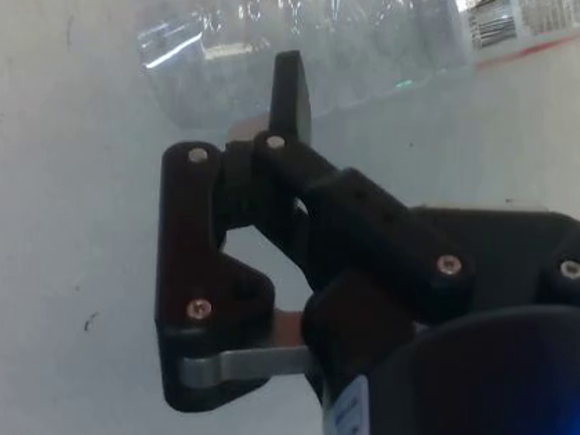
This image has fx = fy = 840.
Question: camera to the surface at 354,298 distance pls
Answer in inches.
Answer: 5.5

Question: Distance of the surface at 53,281 from the lens? Answer in inches.
Answer: 17.0

Question: distance camera the surface at 95,417
Answer in inches.
Answer: 20.0

Question: From the camera's point of view, is the surface at 203,424 or the surface at 525,192 farther away?
Answer: surface at 203,424

Question: Which of the surface at 345,105 and the surface at 463,202 is at the greater distance from the camera?
Answer: surface at 463,202

Question: What is the distance between the surface at 95,417 and the surface at 203,424, measured point to point? Answer in inches.
Answer: 2.5

Question: For the log: distance between the surface at 354,298 and the surface at 345,105? Answer in inches.
Answer: 6.4

Question: Distance of the surface at 525,192 relative to the surface at 463,202? Answer in inches.
Answer: 1.2

